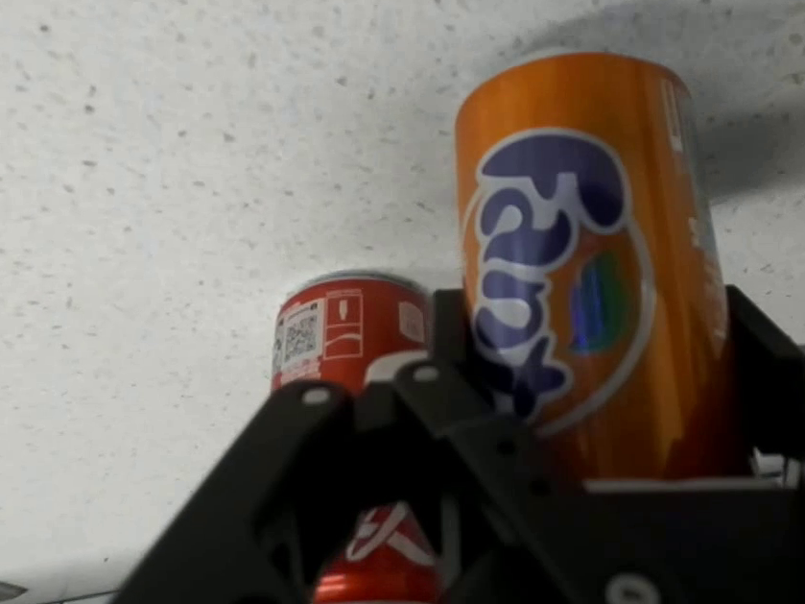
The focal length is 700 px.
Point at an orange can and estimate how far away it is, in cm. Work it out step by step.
Location: (593, 283)
Opposite edges: (466, 289), (716, 255)
Size in pixels = √((716 − 466)² + (289 − 255)²) = 252 px
Physical size ≈ 5.2 cm
Depth = focal length × physical size ÷ size in pixels = 700 × 5.2 ÷ 252 = 14.4 cm
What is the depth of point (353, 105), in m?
0.180
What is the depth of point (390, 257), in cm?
23.3
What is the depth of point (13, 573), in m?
0.478
